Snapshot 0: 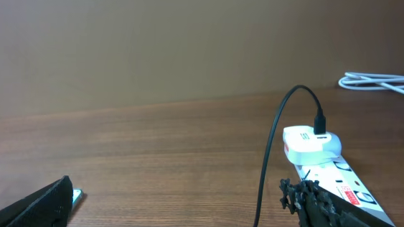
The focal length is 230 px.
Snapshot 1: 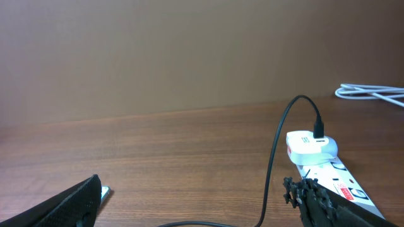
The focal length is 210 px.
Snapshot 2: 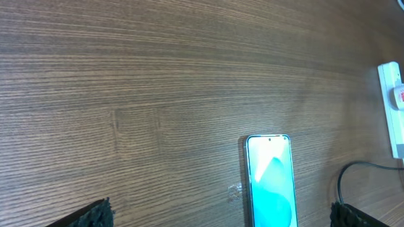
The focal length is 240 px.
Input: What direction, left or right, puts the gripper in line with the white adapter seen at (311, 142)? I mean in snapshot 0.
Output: right
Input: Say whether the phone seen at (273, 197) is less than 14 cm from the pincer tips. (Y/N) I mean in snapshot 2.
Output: N
